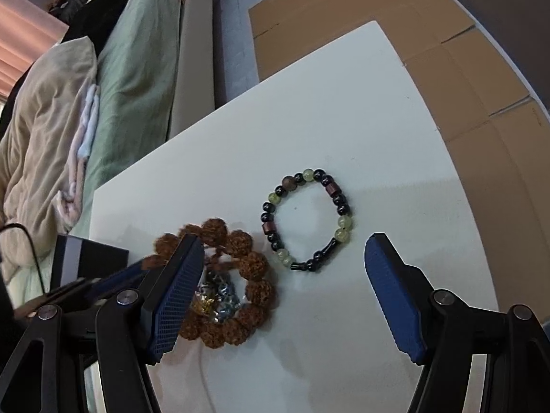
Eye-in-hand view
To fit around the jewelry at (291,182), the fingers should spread 6.1 cm.
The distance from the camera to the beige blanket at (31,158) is 51.8 cm.
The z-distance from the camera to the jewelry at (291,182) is 20.1 cm.
